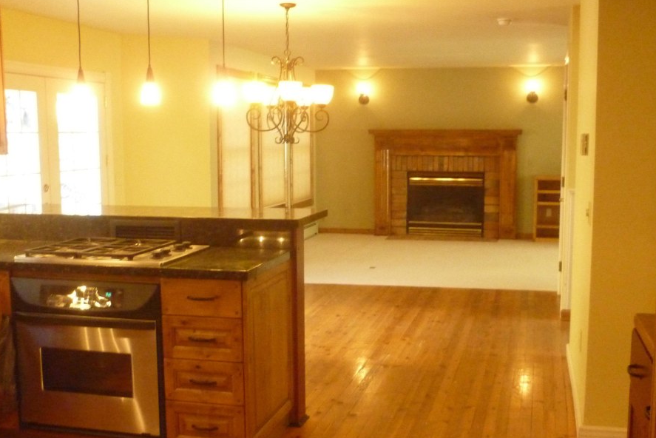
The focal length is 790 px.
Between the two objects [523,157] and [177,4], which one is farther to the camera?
[523,157]

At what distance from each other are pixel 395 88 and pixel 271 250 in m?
7.80

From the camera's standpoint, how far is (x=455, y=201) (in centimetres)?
1138

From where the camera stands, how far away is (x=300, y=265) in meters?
3.97

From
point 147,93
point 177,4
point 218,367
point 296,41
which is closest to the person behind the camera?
point 218,367

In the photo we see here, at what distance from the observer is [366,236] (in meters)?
11.4

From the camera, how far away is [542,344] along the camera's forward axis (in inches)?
218

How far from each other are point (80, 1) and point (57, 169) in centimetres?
152

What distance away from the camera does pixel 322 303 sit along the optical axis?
6.89 metres

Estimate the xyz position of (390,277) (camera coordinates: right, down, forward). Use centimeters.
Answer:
(66, 61, 818)

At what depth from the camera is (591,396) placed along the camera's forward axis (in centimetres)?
372

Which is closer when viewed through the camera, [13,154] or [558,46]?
[13,154]

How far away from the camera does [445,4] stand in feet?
18.3

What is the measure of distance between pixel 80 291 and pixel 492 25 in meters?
4.50

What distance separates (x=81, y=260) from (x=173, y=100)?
425 centimetres

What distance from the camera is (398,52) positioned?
353 inches

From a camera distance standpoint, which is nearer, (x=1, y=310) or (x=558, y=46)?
(x=1, y=310)

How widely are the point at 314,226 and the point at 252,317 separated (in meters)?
8.13

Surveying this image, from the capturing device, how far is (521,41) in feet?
25.9

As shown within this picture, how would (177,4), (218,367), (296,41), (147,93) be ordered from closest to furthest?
(218,367), (147,93), (177,4), (296,41)

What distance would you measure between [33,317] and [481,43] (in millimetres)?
5705

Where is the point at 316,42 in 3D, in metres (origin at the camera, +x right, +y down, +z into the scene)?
(-0.12, -1.78, 7.98)

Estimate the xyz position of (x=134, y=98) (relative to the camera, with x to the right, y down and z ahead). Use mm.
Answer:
(-1815, -1125, 7435)
